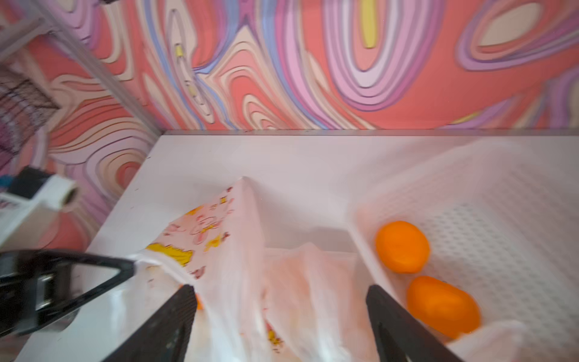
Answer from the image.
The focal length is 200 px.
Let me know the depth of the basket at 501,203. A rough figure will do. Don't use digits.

Thirty-one centimetres

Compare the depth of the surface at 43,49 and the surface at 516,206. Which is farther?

The surface at 43,49

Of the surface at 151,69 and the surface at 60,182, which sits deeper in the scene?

The surface at 151,69

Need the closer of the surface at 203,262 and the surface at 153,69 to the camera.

The surface at 203,262

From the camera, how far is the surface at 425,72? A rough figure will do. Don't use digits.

Forty centimetres

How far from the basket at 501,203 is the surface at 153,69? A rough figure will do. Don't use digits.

Eighty-three centimetres

